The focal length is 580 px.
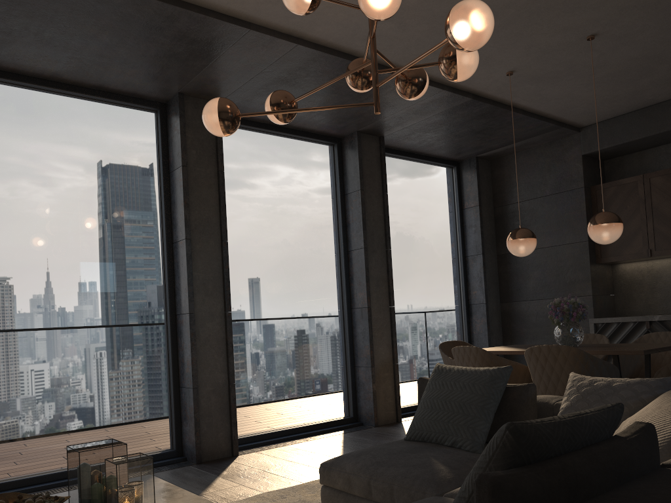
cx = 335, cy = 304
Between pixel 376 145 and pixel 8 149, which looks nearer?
pixel 8 149

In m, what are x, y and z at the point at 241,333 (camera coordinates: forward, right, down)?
(5.26, -0.85, 0.26)

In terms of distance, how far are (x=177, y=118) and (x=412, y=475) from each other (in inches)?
140

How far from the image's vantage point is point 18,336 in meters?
4.14

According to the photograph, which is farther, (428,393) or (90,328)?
(90,328)

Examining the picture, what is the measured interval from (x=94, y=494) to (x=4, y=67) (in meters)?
3.31

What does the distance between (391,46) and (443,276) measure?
10.8 ft

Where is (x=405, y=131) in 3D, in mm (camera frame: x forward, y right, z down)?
(5999, 730, -1797)

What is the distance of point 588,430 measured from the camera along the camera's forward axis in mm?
1529

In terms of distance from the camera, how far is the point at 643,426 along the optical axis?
170cm

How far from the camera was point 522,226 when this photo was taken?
697 cm

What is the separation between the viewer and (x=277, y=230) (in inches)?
219

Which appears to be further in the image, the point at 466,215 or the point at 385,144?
the point at 466,215

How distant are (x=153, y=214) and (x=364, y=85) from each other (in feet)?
7.51

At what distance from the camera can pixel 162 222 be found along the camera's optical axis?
15.9ft

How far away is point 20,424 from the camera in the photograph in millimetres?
4112

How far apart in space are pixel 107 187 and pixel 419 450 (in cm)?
326

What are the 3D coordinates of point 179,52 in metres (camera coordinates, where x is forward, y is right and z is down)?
(4.05, -1.09, -1.76)

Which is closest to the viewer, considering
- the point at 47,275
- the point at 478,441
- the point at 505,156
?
the point at 478,441

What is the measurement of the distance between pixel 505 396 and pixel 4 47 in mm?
3863

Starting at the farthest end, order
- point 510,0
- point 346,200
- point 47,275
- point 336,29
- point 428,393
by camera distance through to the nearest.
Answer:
point 346,200, point 47,275, point 336,29, point 510,0, point 428,393

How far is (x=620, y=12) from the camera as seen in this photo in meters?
3.95

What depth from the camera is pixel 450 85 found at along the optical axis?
16.4ft
